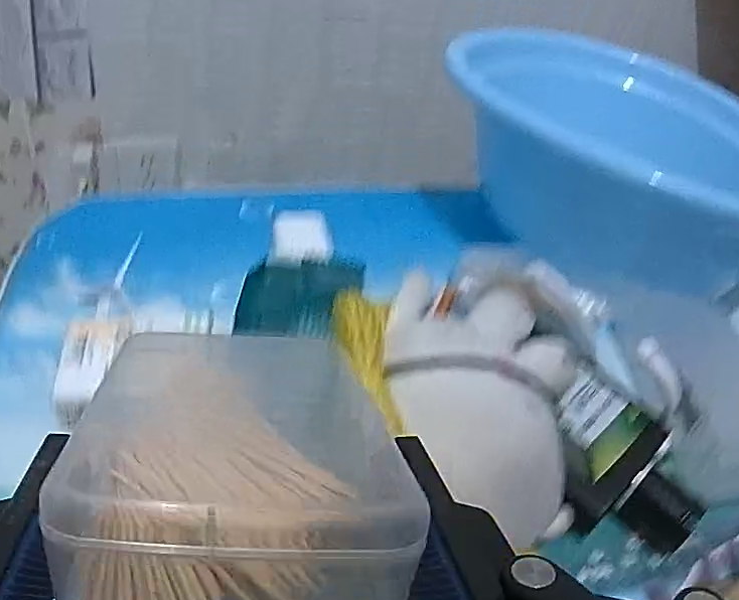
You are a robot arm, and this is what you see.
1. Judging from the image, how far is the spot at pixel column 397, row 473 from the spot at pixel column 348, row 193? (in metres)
0.306
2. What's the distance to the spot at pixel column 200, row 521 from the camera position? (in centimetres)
8.2
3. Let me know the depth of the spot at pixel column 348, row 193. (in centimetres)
38.9
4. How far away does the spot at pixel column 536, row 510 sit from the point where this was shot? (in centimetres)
17.3
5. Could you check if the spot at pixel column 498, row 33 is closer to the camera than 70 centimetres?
yes
